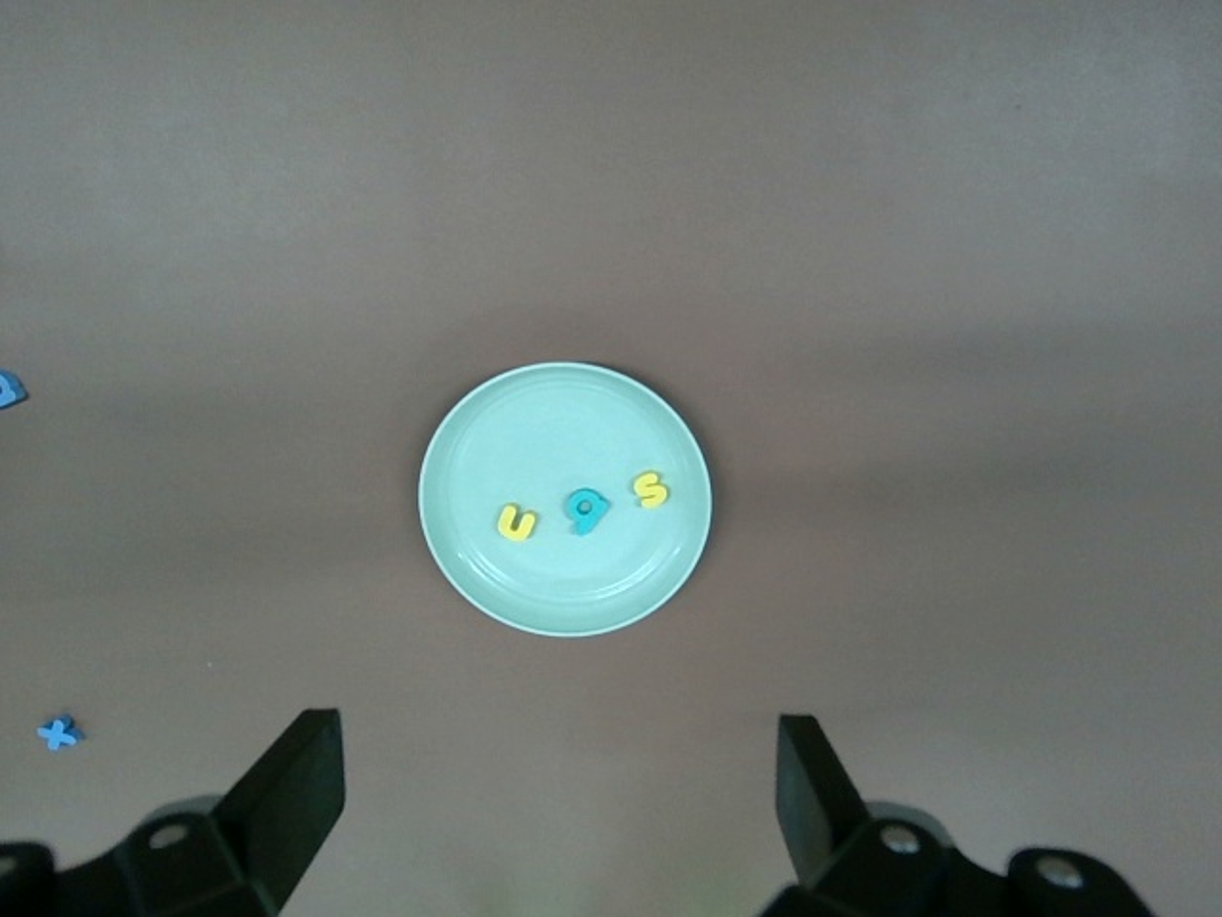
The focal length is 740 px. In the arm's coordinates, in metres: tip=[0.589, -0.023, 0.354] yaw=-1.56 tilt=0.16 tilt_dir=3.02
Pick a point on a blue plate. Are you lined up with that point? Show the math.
Blue plate: pixel (566, 491)
Spot straight below the gripper: (604, 410)
Error right in the picture ≈ -0.028 m
Error up in the picture ≈ -0.060 m
Picture right, in the arm's axes = (cos(yaw), sin(yaw)) = (cos(-1.56), sin(-1.56)) = (0.011, -1.000)
Picture up, in the arm's axes = (-sin(yaw), cos(yaw)) = (1.000, 0.011)
Move = error right × picture right + error up × picture up = -0.028 × (0.011, -1.000) + (-0.060) × (1.000, 0.011) = (-0.060, 0.027) m
Target = tip + move = (0.589, -0.023) + (-0.060, 0.027) = (0.529, 0.004) m
Distance to move = √((-0.060)² + 0.027²) = 0.066 m
Lined up (within 0.02 m)? 0.066 ≥ 0.02, so no
